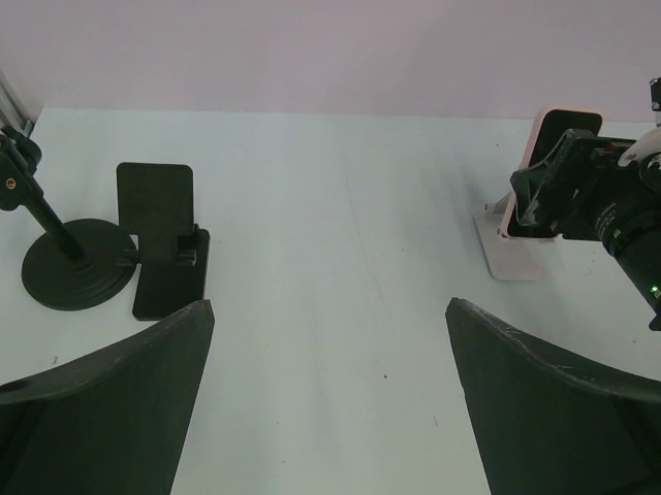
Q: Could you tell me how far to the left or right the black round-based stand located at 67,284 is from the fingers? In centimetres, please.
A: Left by 28cm
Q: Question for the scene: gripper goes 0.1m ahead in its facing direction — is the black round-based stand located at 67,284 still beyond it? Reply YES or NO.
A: YES
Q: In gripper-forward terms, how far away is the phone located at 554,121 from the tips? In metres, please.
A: 0.28m
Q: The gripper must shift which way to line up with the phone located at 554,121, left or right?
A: Right
